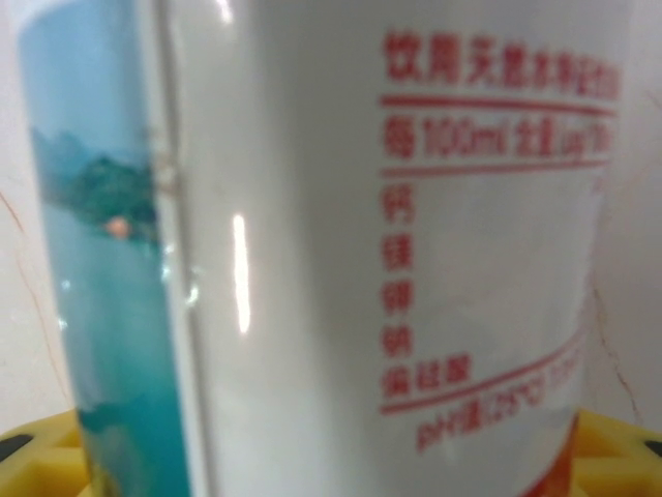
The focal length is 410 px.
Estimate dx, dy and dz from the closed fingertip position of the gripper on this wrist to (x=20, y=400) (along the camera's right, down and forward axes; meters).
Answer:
(-0.080, 0.005, 0.008)

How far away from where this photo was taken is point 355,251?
0.07 meters

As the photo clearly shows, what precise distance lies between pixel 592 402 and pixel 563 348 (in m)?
0.01

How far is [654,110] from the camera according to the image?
0.08m

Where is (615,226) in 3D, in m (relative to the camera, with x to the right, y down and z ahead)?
(0.062, -0.005, 0.086)

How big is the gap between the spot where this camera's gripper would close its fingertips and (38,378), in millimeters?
74

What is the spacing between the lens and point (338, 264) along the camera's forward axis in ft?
0.22

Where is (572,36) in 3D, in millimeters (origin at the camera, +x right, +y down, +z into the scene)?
(49, -42, 80)

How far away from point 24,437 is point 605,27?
0.13m

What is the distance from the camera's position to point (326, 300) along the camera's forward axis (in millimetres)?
66

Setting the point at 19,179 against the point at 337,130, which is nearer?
the point at 337,130

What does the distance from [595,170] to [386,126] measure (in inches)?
1.97

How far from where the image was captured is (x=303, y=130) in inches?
2.76

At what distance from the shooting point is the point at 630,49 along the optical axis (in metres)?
0.08

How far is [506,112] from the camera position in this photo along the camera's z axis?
0.08m

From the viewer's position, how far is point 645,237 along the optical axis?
86mm

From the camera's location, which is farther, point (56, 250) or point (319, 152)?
point (56, 250)

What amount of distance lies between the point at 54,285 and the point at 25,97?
4.2 centimetres

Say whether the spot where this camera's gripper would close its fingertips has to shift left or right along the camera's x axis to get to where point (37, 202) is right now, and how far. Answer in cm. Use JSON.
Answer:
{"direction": "left", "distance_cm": 6.7}

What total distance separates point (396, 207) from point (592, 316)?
0.06m

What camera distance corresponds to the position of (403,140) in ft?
0.24

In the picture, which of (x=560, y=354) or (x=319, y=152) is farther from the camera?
(x=560, y=354)

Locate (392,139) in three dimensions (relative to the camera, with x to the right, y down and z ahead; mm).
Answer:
(11, -19, 72)

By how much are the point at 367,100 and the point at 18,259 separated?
0.09 meters
